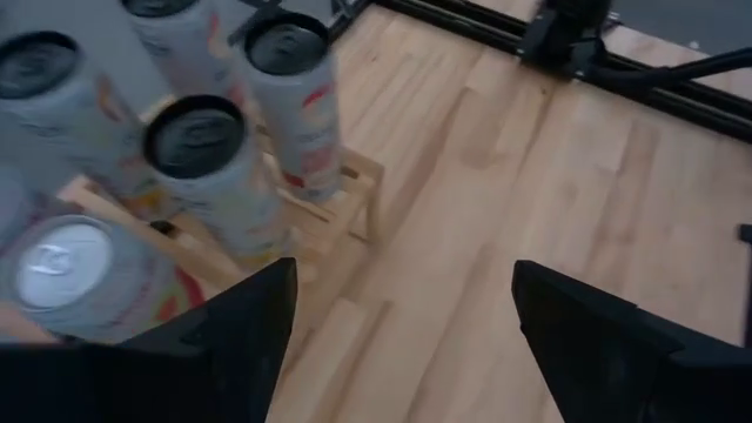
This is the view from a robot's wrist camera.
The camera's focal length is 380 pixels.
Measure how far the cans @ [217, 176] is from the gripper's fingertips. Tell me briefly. The distance separating the cans @ [217, 176] from the fingertips is 130 millimetres.
